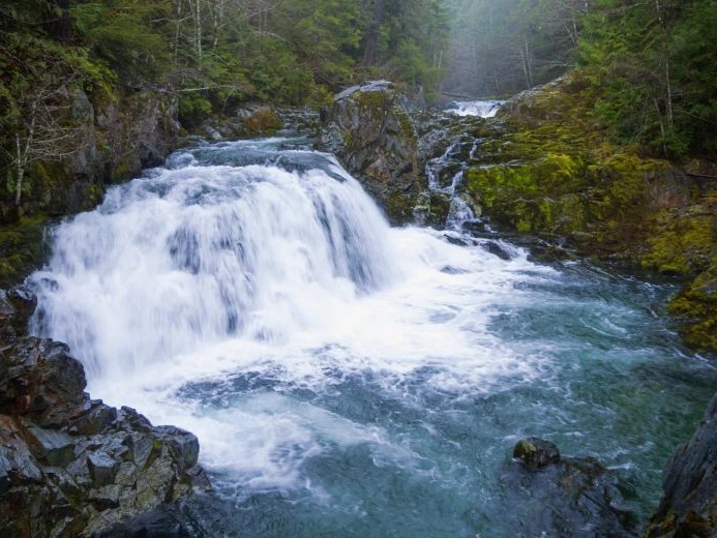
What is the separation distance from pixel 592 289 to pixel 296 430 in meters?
8.72

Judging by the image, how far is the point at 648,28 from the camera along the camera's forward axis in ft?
54.6

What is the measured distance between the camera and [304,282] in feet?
36.4

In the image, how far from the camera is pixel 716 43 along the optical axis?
12.5 meters

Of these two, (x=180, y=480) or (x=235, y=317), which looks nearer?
(x=180, y=480)

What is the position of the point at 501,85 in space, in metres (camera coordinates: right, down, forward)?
(14.08, -18.09, 44.78)

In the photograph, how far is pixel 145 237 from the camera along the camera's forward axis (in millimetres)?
10094

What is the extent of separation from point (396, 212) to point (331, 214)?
355cm

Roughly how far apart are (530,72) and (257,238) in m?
34.3

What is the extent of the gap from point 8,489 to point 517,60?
45.1 m

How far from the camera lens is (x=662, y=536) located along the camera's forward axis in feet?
11.1

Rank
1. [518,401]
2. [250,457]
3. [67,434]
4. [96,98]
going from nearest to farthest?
[67,434] → [250,457] → [518,401] → [96,98]

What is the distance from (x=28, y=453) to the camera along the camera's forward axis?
14.4ft

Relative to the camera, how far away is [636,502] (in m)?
4.88

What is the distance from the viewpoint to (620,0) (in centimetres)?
1672

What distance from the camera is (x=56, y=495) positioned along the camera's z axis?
4320mm

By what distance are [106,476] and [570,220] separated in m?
13.7

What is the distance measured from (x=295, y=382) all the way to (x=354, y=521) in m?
2.95

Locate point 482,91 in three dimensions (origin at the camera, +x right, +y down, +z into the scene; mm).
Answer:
(13106, -18702, 47962)

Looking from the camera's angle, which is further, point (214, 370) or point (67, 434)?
point (214, 370)

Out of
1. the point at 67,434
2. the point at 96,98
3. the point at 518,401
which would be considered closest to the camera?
the point at 67,434

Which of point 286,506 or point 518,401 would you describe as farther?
point 518,401

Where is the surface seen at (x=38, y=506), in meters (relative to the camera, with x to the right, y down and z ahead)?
(-2.85, 2.12, 4.15)
